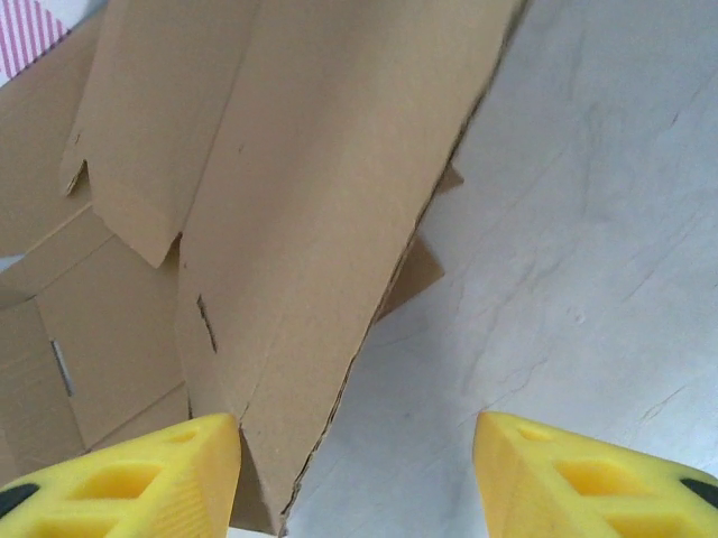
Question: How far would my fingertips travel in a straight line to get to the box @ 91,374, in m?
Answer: 0.373

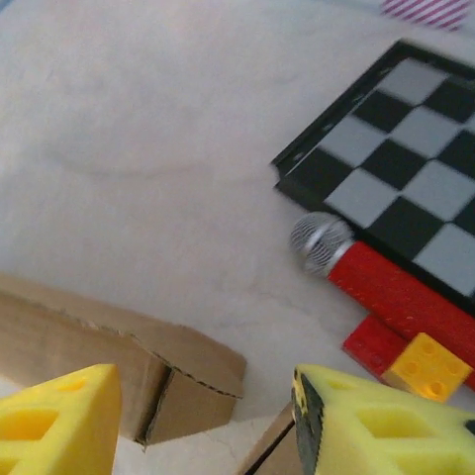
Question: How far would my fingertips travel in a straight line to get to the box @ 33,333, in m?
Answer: 0.117

